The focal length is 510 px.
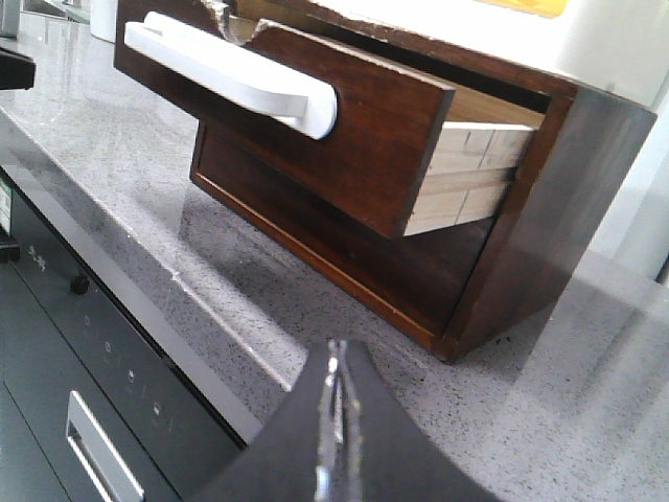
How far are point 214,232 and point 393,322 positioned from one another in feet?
0.61

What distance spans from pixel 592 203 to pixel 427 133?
11.34 inches

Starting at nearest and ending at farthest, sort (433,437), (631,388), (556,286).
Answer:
(433,437) → (631,388) → (556,286)

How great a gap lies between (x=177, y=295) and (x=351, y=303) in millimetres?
137

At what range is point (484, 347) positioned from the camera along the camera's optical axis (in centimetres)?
41.7

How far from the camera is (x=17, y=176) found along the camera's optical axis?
597 mm

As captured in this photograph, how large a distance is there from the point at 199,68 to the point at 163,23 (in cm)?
9.4

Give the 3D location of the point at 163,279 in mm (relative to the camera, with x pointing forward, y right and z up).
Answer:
(398, -136, -31)

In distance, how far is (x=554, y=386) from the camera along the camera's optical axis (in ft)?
1.30

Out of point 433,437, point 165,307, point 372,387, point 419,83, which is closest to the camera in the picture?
point 372,387

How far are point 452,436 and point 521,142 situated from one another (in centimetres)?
18.4

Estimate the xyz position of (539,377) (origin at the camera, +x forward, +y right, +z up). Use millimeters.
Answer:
(403, 158, -107)

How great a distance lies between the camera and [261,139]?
0.32 meters

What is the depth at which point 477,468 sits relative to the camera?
29.4 centimetres

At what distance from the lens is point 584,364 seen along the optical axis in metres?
0.45

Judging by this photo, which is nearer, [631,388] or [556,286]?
[631,388]

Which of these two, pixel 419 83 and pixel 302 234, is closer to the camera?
pixel 419 83

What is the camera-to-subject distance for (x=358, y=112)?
269 mm

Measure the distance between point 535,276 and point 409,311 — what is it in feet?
0.41

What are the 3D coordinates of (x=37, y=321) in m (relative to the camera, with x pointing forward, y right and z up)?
(0.637, -0.372, -0.100)

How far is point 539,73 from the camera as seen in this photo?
12.31 inches

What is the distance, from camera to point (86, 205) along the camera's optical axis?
0.48 meters

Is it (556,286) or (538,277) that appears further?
(556,286)
